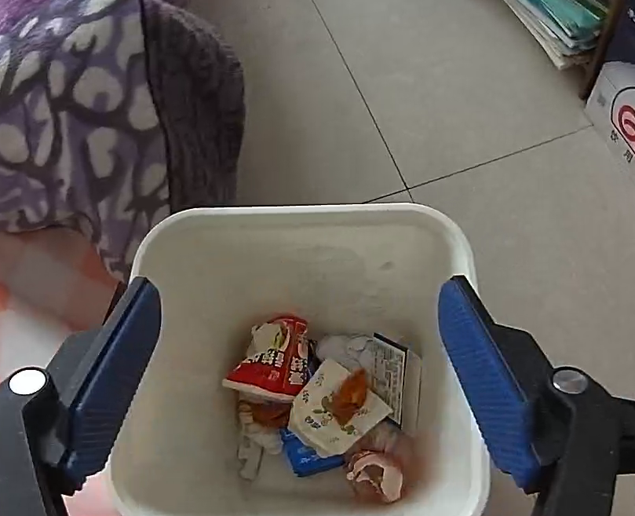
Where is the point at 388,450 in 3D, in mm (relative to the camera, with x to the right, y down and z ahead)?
(69, 192, 450)

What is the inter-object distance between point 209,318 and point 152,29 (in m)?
0.248

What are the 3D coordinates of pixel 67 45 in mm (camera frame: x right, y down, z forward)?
(-192, -155, 308)

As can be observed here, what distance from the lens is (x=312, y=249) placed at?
35.4 cm

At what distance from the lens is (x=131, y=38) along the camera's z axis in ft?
1.083

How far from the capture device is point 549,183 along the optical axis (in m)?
0.603

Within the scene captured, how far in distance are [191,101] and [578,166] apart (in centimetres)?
52.9

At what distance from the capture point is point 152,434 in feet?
1.002

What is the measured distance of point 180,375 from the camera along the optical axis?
0.364 meters

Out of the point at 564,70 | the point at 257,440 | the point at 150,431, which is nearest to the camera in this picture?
the point at 150,431

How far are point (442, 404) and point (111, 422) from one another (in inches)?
12.20

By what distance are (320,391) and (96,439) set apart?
391 millimetres

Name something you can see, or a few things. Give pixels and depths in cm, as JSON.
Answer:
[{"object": "red packet", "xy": [271, 355], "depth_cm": 45.7}, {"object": "orange peel", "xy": [352, 390], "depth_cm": 45.2}]

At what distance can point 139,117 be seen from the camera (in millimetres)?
347

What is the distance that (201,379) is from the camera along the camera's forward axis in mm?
407

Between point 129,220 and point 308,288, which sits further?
point 308,288

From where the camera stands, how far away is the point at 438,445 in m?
0.368

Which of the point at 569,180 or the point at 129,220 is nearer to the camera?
the point at 129,220
